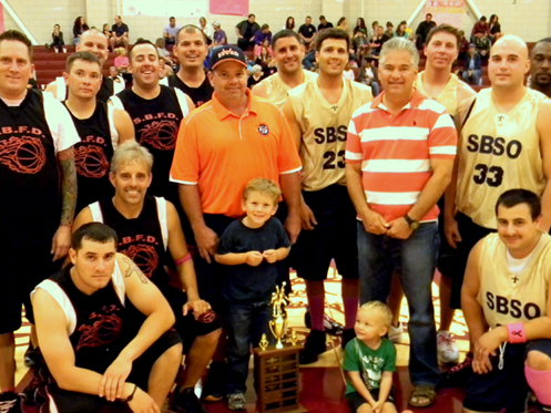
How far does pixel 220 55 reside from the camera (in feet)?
12.3

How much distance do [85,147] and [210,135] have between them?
70 cm

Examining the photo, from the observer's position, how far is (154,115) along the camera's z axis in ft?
13.5

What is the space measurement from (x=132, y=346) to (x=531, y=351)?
1958mm

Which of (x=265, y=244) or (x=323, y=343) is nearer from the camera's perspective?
(x=265, y=244)

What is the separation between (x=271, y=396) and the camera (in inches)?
142

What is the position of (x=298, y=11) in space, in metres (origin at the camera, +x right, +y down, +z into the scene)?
(0.69, -5.79, 20.44)

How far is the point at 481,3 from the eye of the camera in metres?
20.3

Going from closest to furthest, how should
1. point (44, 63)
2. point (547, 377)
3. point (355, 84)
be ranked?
point (547, 377)
point (355, 84)
point (44, 63)

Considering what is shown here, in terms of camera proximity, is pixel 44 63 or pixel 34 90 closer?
pixel 34 90

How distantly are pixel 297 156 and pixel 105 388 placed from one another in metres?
1.64

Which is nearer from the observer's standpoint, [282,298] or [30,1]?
[282,298]

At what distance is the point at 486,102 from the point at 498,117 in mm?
139

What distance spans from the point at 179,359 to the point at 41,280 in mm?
855

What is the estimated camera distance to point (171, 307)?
3687 mm

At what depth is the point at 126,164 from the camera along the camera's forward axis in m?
3.53

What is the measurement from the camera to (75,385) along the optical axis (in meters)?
3.20

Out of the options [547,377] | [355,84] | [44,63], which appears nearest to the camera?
[547,377]

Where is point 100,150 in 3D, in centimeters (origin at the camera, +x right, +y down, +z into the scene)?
(-97, -31, 382)

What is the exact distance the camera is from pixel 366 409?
11.6ft

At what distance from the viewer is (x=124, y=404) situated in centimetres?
337

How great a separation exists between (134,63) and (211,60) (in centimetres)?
60

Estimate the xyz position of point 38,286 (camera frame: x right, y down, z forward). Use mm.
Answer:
(-1131, 380, 3284)
